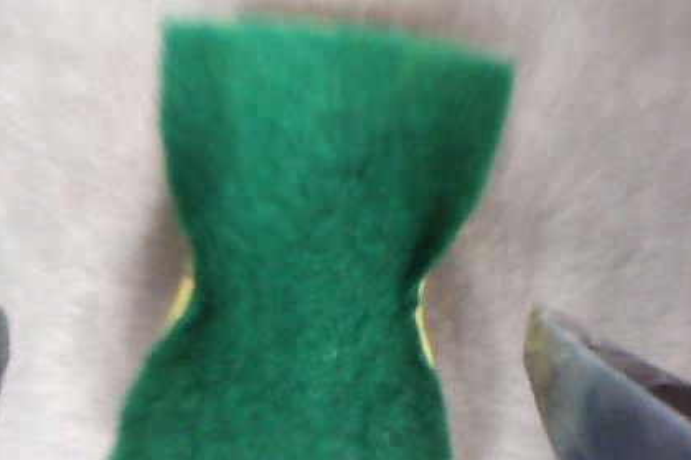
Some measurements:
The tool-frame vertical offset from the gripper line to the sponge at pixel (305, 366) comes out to 7 mm down.
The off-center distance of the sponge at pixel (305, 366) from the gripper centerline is 7 mm right.
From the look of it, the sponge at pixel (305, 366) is 134 mm from the camera.
